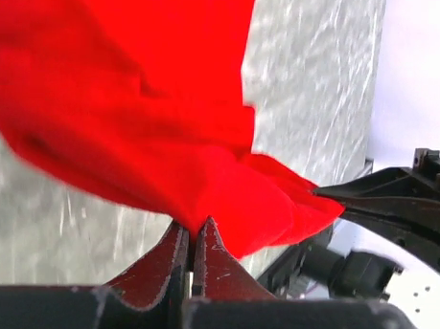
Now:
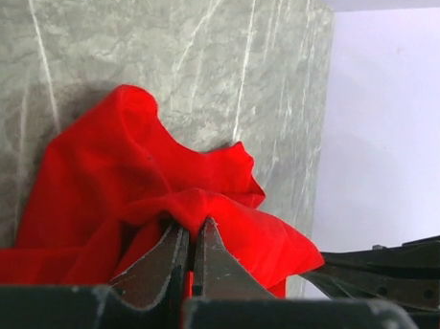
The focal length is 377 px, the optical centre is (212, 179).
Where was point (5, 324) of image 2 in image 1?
on the gripper
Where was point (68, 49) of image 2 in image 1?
out of view
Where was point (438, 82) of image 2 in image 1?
out of view
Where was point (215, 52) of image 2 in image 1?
out of view
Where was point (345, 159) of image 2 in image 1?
out of view
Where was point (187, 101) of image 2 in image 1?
out of view
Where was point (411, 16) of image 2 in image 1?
out of view
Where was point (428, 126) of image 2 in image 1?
out of view
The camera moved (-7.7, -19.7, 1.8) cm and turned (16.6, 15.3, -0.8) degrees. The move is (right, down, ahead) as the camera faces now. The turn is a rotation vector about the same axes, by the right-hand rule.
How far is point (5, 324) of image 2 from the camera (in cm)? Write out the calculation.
Same point in image 1: it moves with the camera, so can't triangulate
Depth by eye ≈ 3.2 cm
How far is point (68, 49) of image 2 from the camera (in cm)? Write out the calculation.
Same point in image 1: out of view, so can't triangulate
Depth by eye ≈ 16.1 cm
